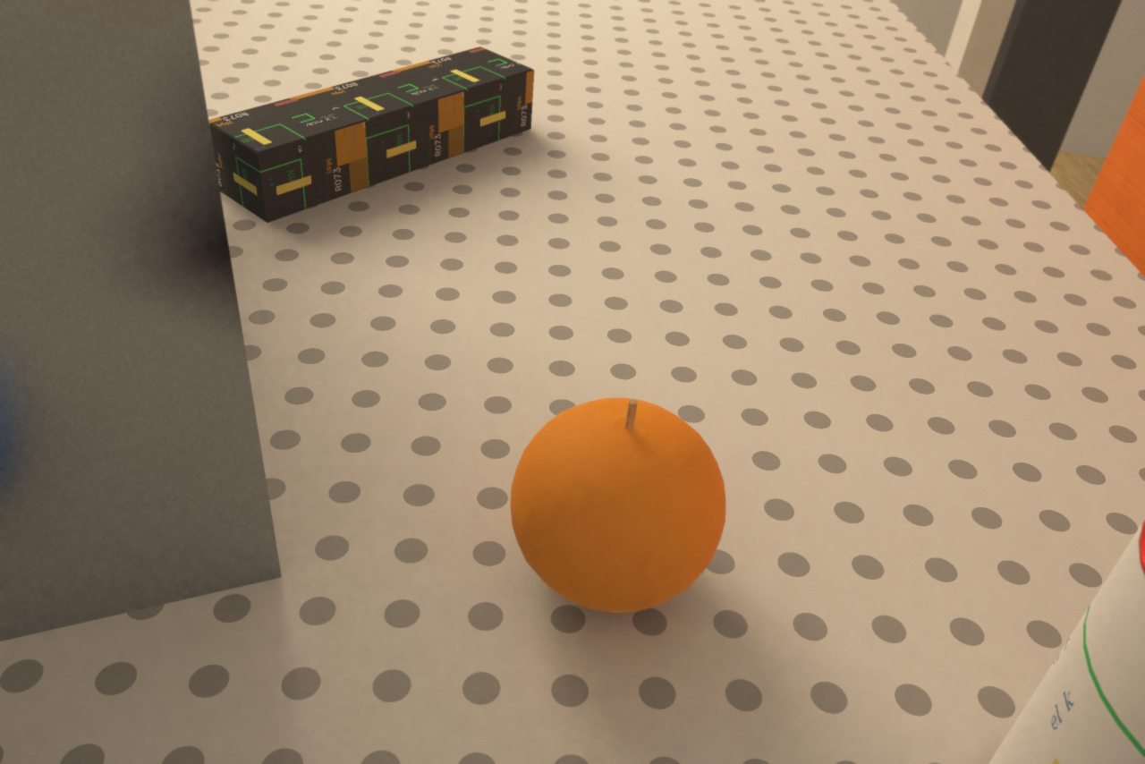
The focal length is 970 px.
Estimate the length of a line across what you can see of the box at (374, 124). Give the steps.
Real span ≈ 5.9 cm
Edge pixels: (362, 78), (389, 178)
Span in pixels = √((389 − 362)² + (178 − 78)²) = 104 px
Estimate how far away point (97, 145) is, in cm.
20.8
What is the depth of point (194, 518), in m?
0.280
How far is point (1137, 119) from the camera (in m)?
1.022
